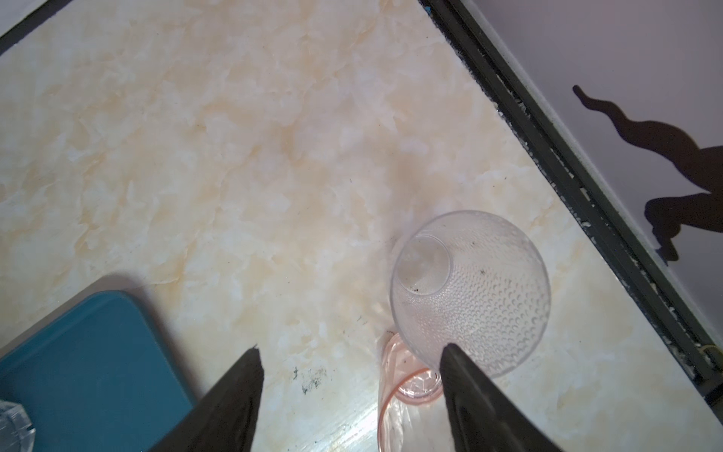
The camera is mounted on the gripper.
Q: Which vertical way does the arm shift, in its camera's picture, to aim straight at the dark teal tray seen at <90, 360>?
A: down
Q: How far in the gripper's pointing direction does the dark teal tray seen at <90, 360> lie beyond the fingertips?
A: 8.5 centimetres
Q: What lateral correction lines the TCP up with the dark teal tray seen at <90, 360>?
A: left by 22.6 centimetres
